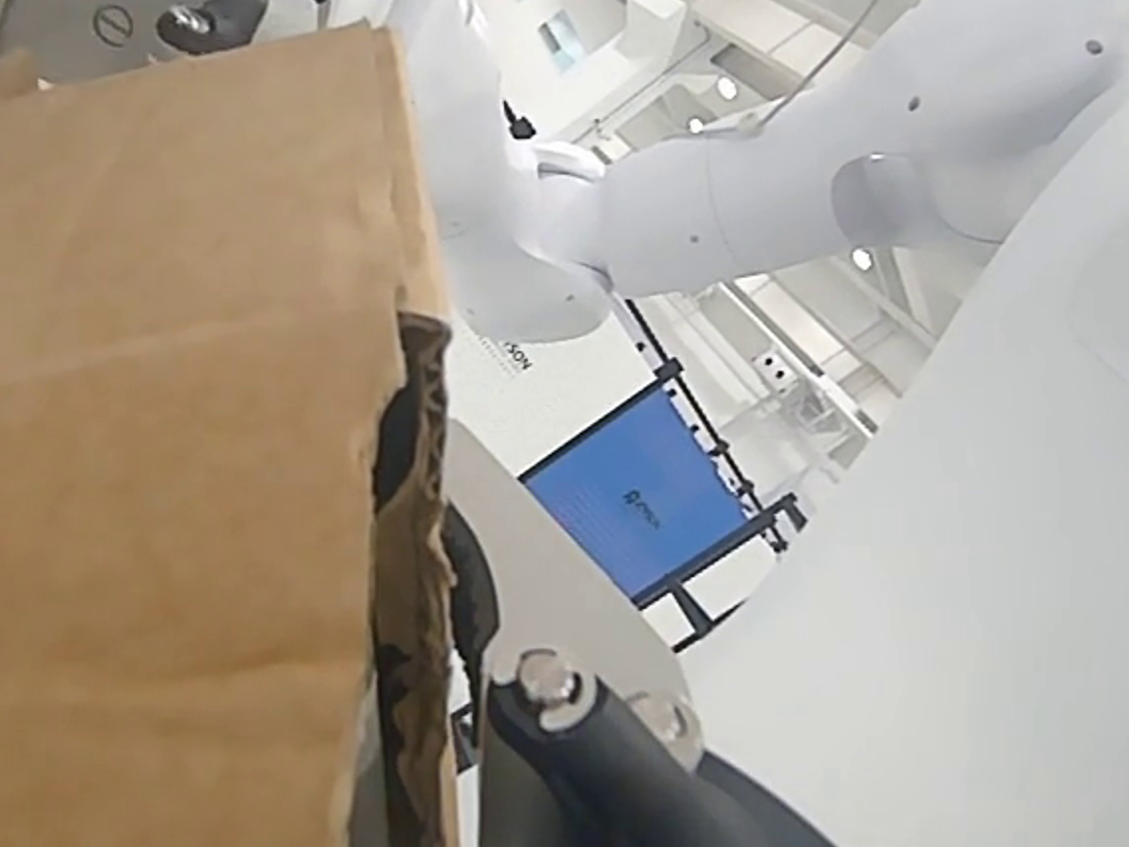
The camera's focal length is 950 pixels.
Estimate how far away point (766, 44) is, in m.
5.851
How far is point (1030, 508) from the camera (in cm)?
28.2
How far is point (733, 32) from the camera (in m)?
5.955
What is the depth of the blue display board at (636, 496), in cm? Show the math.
Physical size: about 71.6 cm
Endpoints: (590, 428), (684, 566)
Size in pixels = sqrt((684 - 590)^2 + (566 - 428)^2) = 167 px
Depth = focal length * physical size / size in pixels = 950 * 71.6 / 167 = 407.3 cm
